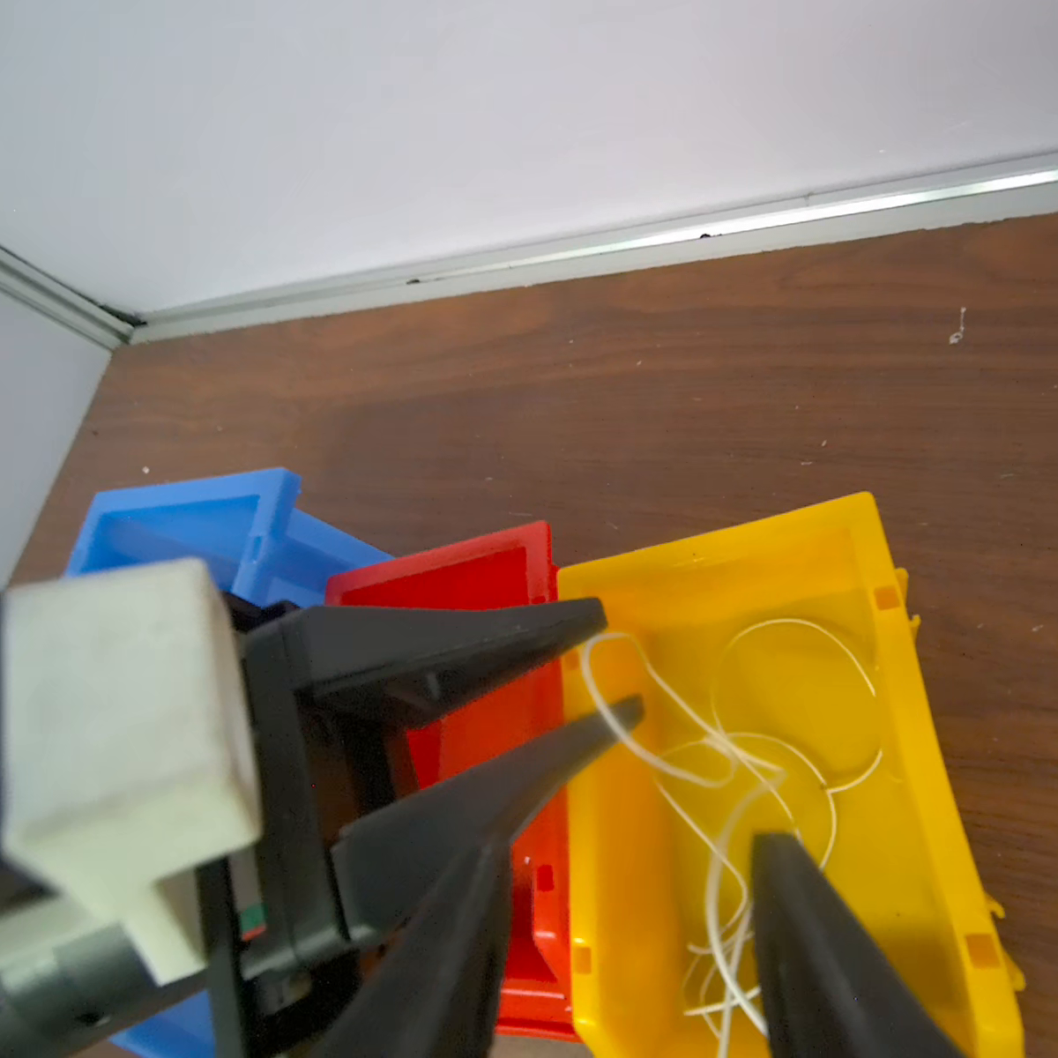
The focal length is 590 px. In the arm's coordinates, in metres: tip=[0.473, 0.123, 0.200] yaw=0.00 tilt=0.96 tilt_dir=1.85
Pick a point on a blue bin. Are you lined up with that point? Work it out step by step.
Blue bin: at (270, 531)
Going straight down, the gripper lands at: (761, 850)
Offset right in the picture ~ -0.189 m
Offset up in the picture ~ 0.117 m
Picture right, in the arm's axes = (cos(yaw), sin(yaw)) = (cos(0.00), sin(0.00)) = (1.000, 0.000)
Picture up, in the arm's axes = (-sin(yaw), cos(yaw)) = (0.000, 1.000)
Move = offset right * picture right + offset up * picture up = -0.189 * (1.000, 0.000) + 0.117 * (0.000, 1.000) = (-0.189, 0.117) m
New position = tip + move = (0.473, 0.123) + (-0.189, 0.117) = (0.284, 0.240) m
Distance to move = sqrt((-0.189)**2 + 0.117**2) = 0.222 m
Lined up (within 0.02 m)? 0.222 >= 0.02, so no
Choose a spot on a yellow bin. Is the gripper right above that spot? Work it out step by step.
Yellow bin: at (804, 563)
Going straight down, the gripper lands at: (761, 850)
Offset right in the picture ~ 0.034 m
Offset up in the picture ~ 0.092 m
Picture right, in the arm's axes = (cos(yaw), sin(yaw)) = (cos(0.00), sin(0.00)) = (1.000, 0.000)
Picture up, in the arm's axes = (-sin(yaw), cos(yaw)) = (0.000, 1.000)
Move = offset right * picture right + offset up * picture up = 0.034 * (1.000, 0.000) + 0.092 * (0.000, 1.000) = (0.034, 0.092) m
New position = tip + move = (0.473, 0.123) + (0.034, 0.092) = (0.507, 0.215) m
Distance to move = sqrt(0.034**2 + 0.092**2) = 0.098 m
Lined up (within 0.02 m)? 0.098 >= 0.02, so no
